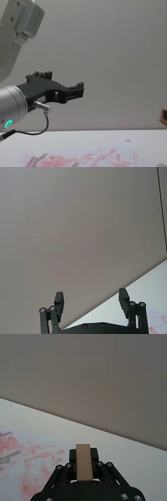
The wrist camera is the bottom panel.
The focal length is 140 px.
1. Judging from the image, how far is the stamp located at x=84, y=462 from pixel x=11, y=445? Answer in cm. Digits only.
27.7
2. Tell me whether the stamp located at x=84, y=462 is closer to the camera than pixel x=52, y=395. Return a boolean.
true
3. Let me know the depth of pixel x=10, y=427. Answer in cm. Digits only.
40.5
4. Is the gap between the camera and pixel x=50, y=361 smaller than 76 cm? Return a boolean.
true
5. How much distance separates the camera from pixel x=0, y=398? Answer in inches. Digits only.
23.6
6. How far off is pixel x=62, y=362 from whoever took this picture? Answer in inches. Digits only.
15.0
